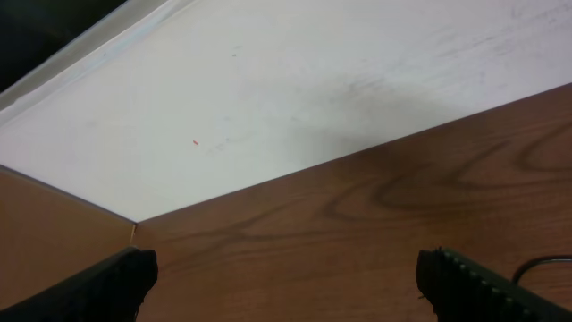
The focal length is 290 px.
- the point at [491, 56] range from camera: 387 mm.
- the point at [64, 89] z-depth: 412 mm.
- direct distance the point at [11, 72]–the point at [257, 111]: 385 mm.
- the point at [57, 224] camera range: 590 mm.
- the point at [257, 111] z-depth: 453 mm.
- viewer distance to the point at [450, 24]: 348 mm.
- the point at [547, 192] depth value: 369 mm.
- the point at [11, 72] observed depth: 444 mm.
